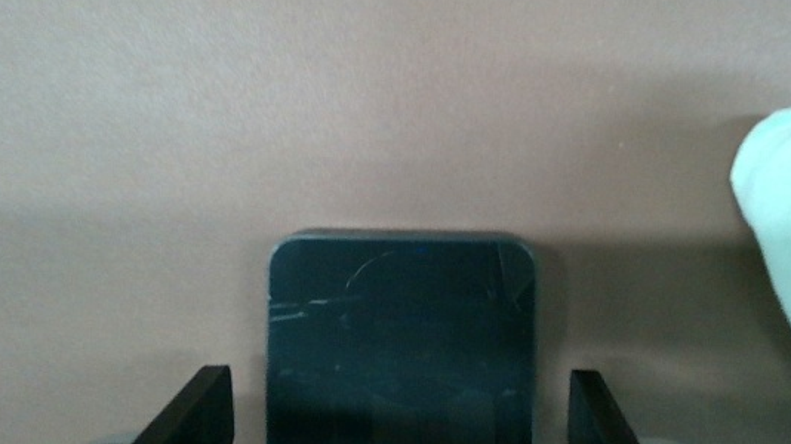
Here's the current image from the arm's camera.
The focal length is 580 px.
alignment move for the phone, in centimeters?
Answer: Left: 0.0 centimeters, then up: 0.8 centimeters
